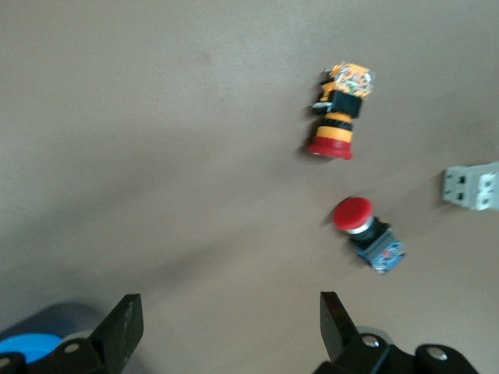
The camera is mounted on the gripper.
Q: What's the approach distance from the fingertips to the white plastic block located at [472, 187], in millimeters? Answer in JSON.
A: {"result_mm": 133}
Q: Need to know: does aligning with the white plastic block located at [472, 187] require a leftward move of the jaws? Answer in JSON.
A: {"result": false}
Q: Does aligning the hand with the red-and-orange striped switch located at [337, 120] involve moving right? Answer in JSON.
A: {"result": true}
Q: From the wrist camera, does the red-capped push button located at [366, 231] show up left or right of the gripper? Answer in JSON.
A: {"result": "right"}
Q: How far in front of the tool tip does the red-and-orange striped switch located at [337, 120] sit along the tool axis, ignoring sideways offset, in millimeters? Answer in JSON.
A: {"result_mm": 100}
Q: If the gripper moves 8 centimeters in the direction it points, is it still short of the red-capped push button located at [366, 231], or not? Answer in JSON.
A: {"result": true}
